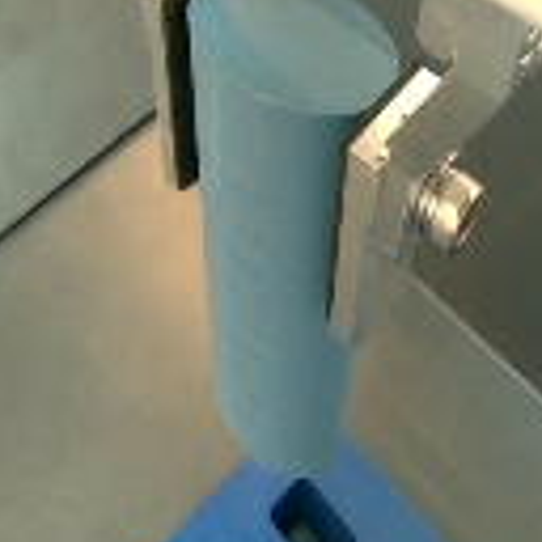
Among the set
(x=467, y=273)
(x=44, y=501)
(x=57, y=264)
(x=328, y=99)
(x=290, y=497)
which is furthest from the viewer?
(x=57, y=264)

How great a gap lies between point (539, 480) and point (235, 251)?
13.56 inches

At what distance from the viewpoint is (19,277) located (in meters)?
0.497

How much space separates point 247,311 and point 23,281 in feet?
1.300

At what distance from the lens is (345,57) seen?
4.62 inches

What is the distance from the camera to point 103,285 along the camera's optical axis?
19.36 inches

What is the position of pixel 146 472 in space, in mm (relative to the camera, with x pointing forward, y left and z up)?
(417, 81, -98)

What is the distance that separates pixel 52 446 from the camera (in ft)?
1.399

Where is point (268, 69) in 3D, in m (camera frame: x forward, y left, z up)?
(0.113, 0.000, 0.025)

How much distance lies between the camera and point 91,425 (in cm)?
43.4

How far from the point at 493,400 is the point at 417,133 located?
1.189 feet

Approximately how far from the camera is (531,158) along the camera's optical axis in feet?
1.273

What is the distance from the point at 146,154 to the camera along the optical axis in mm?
559

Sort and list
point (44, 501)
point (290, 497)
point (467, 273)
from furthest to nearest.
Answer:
point (467, 273)
point (44, 501)
point (290, 497)

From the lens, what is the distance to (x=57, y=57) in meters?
0.543

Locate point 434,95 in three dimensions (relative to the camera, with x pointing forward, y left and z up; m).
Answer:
(0.111, -0.026, 0.021)

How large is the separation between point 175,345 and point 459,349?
19.8cm

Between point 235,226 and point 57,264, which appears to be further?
point 57,264

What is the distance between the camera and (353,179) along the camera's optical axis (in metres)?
0.113

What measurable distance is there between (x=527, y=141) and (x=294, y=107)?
0.313 m

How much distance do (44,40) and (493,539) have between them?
436 mm

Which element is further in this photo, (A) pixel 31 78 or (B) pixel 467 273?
(A) pixel 31 78

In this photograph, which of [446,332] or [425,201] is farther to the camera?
[446,332]
